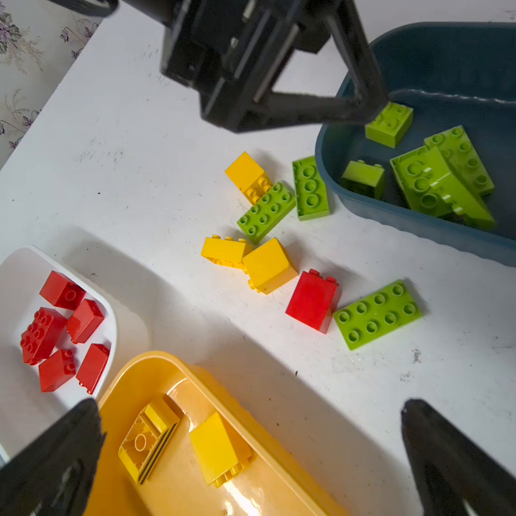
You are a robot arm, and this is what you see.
If a laser pointer's dot moved from the red lego at (318, 292) to the yellow lego at (222, 450) on a screen displaying this picture, would it travel right or left?
Answer:
left
Starting at the red lego at (318, 292) in the picture, which direction, right or left, leads horizontally to the yellow lego at (222, 450)?
Answer:
left
Trimming the picture strip by strip from its bottom, does the yellow lego at (222, 450) survive longer than the red lego at (318, 292)?
Answer:
no
